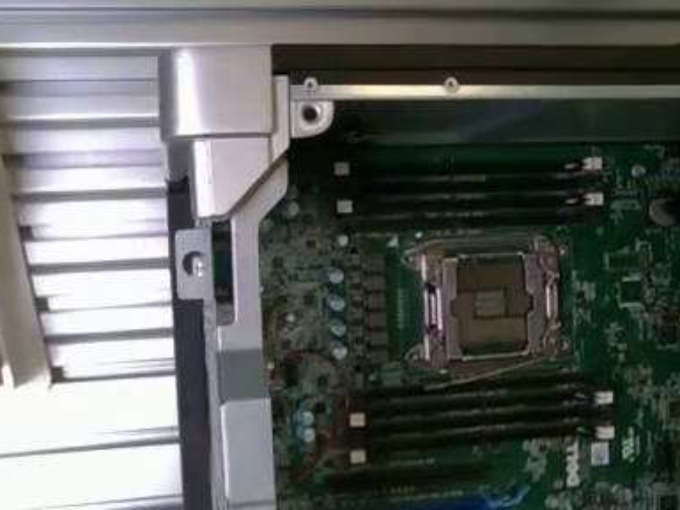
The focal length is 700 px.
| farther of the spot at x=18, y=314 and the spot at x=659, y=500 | The spot at x=659, y=500. |
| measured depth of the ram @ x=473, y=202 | 412 mm. |
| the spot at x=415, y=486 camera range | 400 mm. |
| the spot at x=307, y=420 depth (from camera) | 380 mm. |
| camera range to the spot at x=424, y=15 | 429 mm. |
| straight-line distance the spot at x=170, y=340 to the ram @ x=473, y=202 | 191 mm. |
